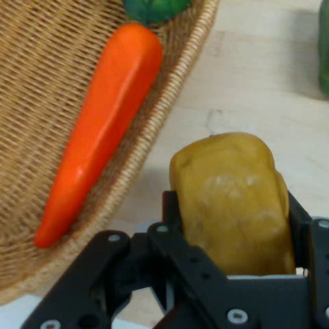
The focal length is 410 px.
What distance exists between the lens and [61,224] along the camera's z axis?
11.52 inches

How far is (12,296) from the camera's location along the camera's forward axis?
9.34 inches

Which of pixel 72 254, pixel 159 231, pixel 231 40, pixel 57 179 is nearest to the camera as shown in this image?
pixel 159 231

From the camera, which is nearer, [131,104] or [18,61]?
[131,104]

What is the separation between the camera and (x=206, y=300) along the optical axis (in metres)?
0.10

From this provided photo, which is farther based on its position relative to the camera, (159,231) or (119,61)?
(119,61)

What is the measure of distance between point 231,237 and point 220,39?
218 mm

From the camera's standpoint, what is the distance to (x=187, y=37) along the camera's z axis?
27.7 centimetres

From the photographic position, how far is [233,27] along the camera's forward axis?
337 millimetres

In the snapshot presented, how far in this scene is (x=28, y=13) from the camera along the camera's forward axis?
0.36 metres

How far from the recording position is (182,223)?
166 mm

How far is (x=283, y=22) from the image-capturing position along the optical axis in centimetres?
33.4

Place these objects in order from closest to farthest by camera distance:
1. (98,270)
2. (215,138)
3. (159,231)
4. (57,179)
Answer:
(98,270) < (159,231) < (215,138) < (57,179)

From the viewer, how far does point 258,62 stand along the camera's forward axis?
1.075 feet

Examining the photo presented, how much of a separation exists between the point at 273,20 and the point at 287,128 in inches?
3.61

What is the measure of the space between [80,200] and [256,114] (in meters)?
0.15

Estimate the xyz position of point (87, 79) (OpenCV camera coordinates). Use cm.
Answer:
(-6.3, -7.0, 33.8)

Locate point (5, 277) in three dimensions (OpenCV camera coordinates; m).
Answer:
(-0.103, 0.073, 0.271)

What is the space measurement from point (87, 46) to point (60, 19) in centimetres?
3.6

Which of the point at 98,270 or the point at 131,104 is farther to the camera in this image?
the point at 131,104

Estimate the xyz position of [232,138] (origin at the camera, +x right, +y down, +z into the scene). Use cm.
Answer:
(3.0, -1.2, 18.7)

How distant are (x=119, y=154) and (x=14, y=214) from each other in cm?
9.4
